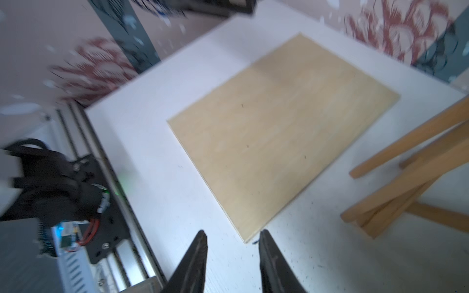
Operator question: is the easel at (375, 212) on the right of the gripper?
Yep.
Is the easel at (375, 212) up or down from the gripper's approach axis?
You'd move down.
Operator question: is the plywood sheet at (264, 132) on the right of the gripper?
Yep.
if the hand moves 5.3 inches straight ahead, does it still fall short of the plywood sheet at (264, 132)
Yep.
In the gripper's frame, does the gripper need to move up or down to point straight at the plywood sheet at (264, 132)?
You'd move down.
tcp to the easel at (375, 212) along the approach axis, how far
116 millimeters in the pointing direction.
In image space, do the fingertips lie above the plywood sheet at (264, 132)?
Nope.
